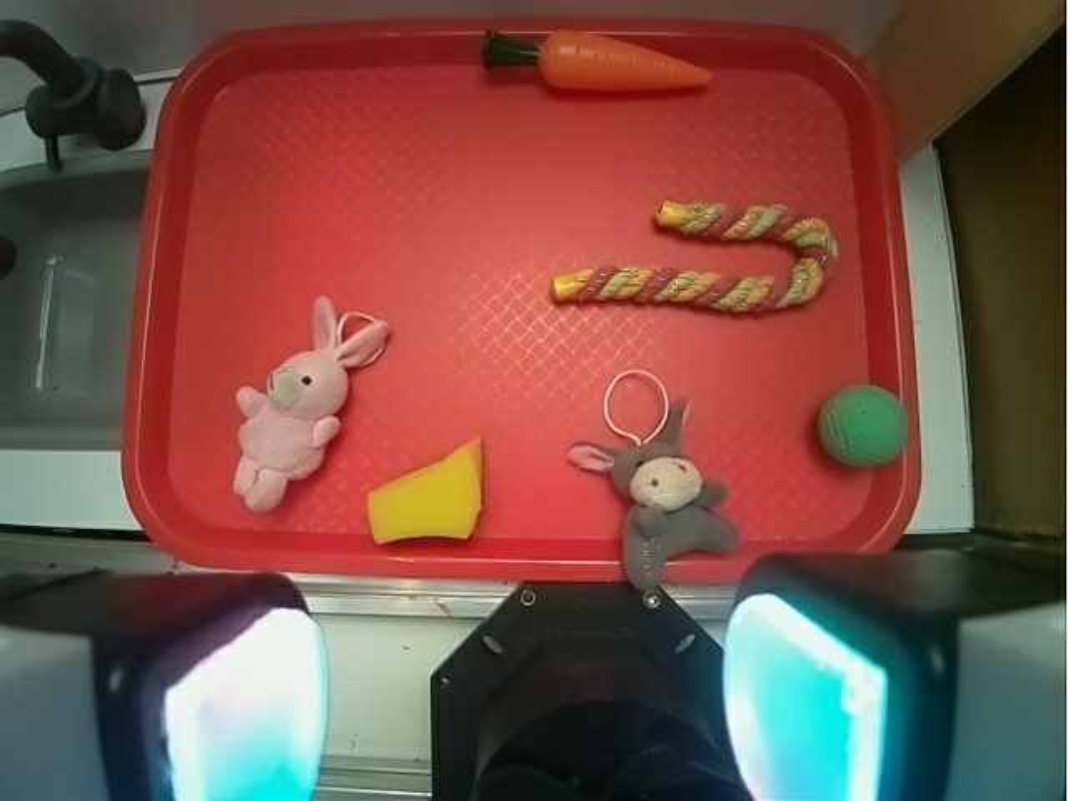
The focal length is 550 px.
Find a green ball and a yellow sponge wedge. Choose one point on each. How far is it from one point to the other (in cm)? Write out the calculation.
Green ball: at (863, 423), depth ≈ 25.0 cm
Yellow sponge wedge: at (431, 498), depth ≈ 26.2 cm
Gap across the image ≈ 20.6 cm
Depth gap = 26.2 − 25.0 = 1.2 cm
Straight-line distance = √(gap across the image² + depth gap²) = √(20.6² + 1.2²) = 20.6 cm
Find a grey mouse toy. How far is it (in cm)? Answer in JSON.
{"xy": [668, 494], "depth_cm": 24.3}
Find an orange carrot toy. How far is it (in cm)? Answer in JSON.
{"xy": [608, 62], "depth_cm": 28.6}
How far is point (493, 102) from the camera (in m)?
0.299
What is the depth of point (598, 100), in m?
0.299
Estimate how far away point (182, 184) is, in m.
0.292
